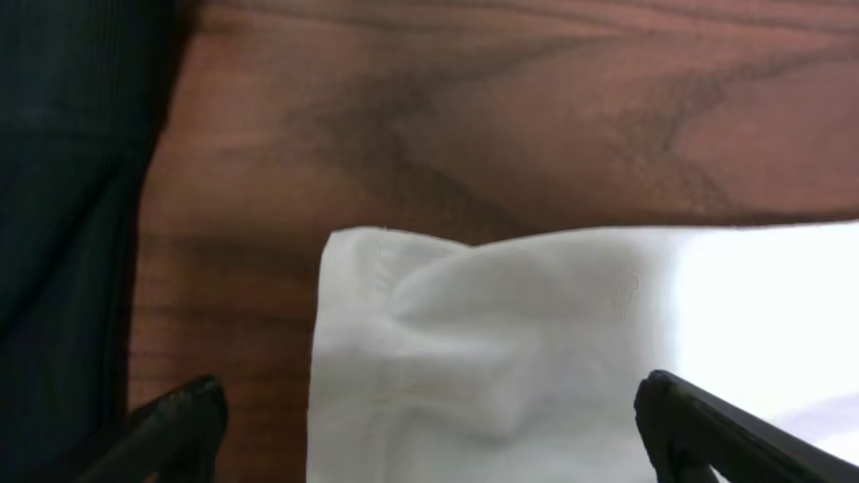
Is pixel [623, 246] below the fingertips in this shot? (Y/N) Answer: N.
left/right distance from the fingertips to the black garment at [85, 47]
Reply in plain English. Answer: 9.1 cm left, approximately.
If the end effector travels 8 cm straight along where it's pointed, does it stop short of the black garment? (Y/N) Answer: N
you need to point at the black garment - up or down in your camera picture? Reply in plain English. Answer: Camera frame says up.
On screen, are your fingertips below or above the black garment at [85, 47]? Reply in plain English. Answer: The fingertips appear below the black garment at [85, 47] in the picture.
